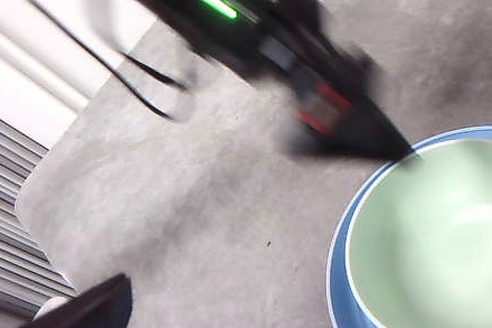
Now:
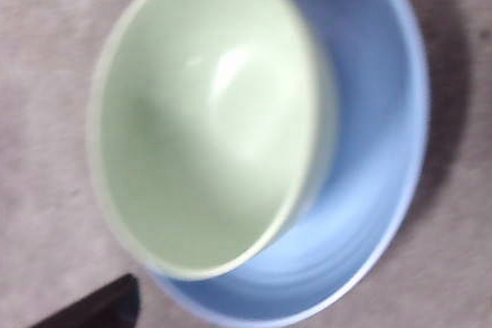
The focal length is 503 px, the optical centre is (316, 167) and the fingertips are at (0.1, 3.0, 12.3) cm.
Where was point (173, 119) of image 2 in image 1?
[407, 231]
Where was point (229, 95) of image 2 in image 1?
[459, 235]
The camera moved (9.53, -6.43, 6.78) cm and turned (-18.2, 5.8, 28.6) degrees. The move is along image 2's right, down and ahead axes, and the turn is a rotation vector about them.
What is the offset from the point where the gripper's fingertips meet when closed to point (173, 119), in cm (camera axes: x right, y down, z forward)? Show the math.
Match in image 1: (407, 231)
Lens distortion: small
Corrected for the turn = (407, 231) rotated by (18.2, -5.8, -28.6) degrees = (338, 37)
Parallax in x = 338 - 173 = 165 px
Pixels from centre = 338 - 316 = 22 px
Depth = (focal length * move right - pixels from centre * move ahead) / parallax = (503 * 9.53 - 22 * 6.78) / 165 = (4793.59 - 149.16) / 165 = 4644.43 / 165 = 28.1 cm
Right of the camera = (x - centre x) * depth / focal length = (173 - 316) * 28.1 / 503 = -8.0 cm
Down from the camera = (y - centre y) * depth / focal length = (119 - 167) * 28.1 / 503 = -2.7 cm
From the fingertips = (right, down, depth) - fingertips = (-8.0, -2.7, 28.1) - (0.1, 3.0, 12.3) = (-8.1, -5.7, 15.8) cm
Between the fingers? no
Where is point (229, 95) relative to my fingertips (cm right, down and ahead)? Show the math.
Match in image 1: (459, 235)
Lens distortion: small
Corrected for the turn = (459, 235) rotated by (18.2, -5.8, -28.6) degrees = (386, 15)
Parallax in x = 386 - 229 = 157 px
Pixels from centre = 386 - 316 = 70 px
Depth = (focal length * move right - pixels from centre * move ahead) / parallax = (503 * 9.53 - 70 * 6.78) / 157 = (4793.59 - 474.6) / 157 = 4318.99 / 157 = 27.5 cm
Right of the camera = (x - centre x) * depth / focal length = (229 - 316) * 27.5 / 503 = -4.8 cm
Down from the camera = (y - centre y) * depth / focal length = (95 - 167) * 27.5 / 503 = -3.9 cm
From the fingertips = (right, down, depth) - fingertips = (-4.8, -3.9, 27.5) - (0.1, 3.0, 12.3) = (-4.9, -6.9, 15.2) cm
Between the fingers? no
